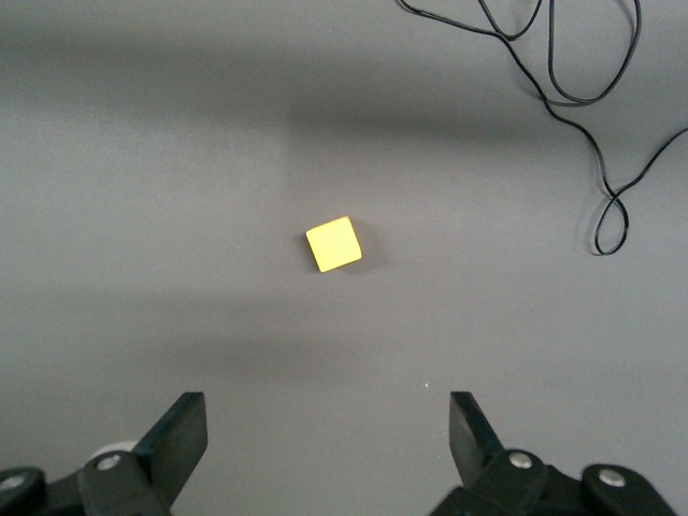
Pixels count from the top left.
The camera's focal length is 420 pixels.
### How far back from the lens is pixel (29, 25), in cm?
49.7 cm

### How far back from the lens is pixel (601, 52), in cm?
48.7 cm

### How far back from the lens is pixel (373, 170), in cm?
51.0 cm

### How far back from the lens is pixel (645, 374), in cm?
53.6 cm

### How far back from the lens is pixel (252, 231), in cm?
52.3 cm

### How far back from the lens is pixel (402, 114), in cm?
50.1 cm

